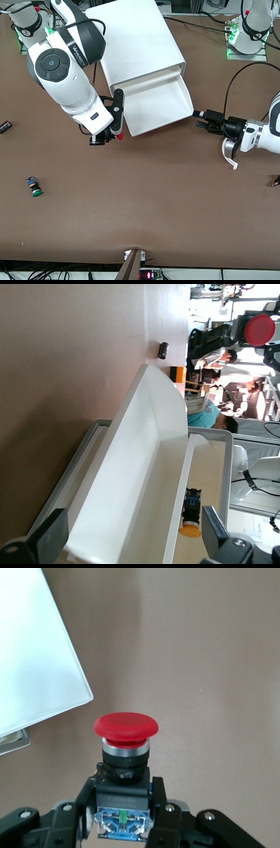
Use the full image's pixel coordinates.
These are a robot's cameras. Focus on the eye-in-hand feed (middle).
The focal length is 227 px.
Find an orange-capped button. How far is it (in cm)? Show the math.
Location: (192, 514)
Endpoints: (189, 489), (189, 537)
Size in the image = 537 - 489 = 48 px
Physical size ≈ 8.0 cm
Distance = focal length * physical size / size in the image = 227 * 8.0 / 48 = 37.8 cm
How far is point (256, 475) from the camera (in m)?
0.848
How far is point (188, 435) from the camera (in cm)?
43.5
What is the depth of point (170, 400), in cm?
36.7
